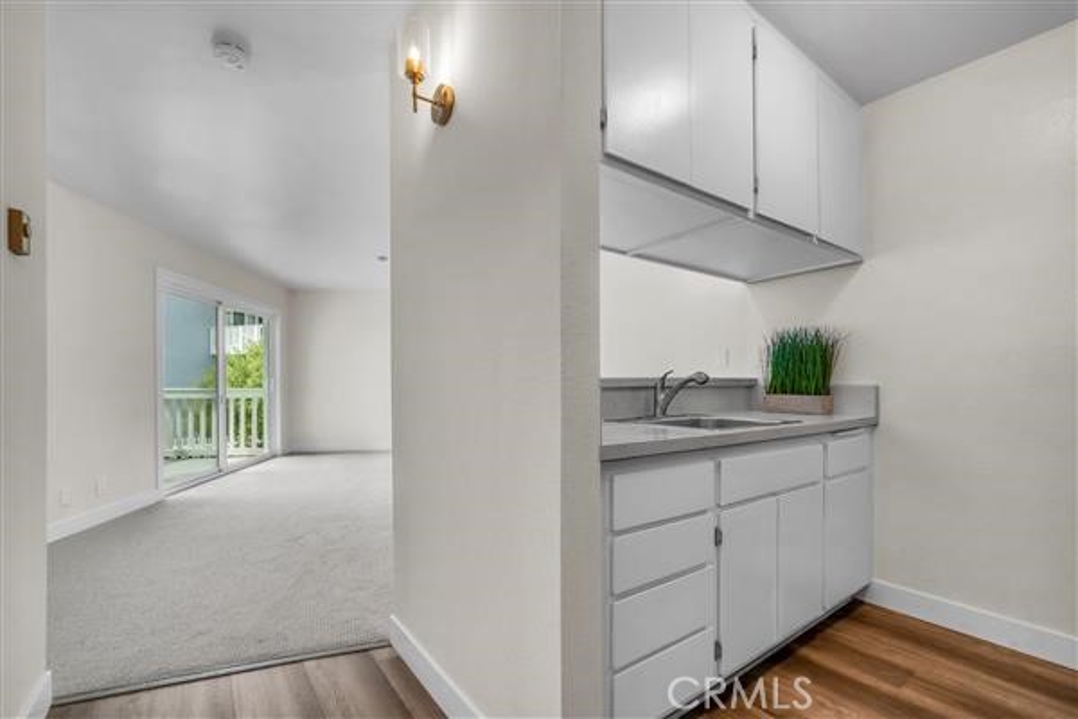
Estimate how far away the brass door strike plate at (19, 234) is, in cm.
143.2
